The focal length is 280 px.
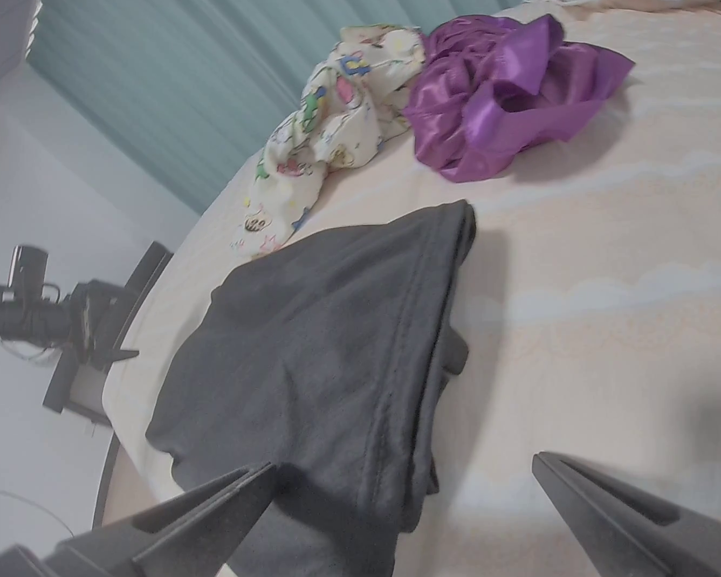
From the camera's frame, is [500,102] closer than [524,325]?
No

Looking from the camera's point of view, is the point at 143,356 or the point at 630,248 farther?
the point at 143,356

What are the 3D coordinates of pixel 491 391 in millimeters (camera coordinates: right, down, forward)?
(51, 40, 97)

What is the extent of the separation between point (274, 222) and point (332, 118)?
0.129 metres

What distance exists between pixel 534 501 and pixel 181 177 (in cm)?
290.2

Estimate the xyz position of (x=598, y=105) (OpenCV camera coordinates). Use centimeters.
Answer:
(12.7, -10.9, 10.9)

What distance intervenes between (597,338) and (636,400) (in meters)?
0.027

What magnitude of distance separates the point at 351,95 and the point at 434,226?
21.6 cm

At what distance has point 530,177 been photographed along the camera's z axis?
152mm

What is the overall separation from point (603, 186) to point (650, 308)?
0.260 ft

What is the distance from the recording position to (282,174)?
29.8 cm

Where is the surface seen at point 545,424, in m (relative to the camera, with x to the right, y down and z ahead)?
(0.064, 0.046, 0.077)

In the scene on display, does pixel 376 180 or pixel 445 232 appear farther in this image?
pixel 376 180

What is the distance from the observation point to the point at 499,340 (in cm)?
10.8

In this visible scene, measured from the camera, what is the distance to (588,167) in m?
0.128

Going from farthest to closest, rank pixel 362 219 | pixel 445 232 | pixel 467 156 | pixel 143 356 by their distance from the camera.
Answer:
pixel 143 356 → pixel 362 219 → pixel 467 156 → pixel 445 232

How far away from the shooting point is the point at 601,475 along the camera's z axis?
0.048 m

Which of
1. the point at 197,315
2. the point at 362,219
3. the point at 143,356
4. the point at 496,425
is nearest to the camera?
the point at 496,425

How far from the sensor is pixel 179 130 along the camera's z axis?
5.937 feet

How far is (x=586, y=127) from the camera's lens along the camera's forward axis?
14.6cm

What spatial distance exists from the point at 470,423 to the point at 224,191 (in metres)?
1.464

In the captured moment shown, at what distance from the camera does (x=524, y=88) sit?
0.120 metres

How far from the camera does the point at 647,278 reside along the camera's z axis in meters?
0.079
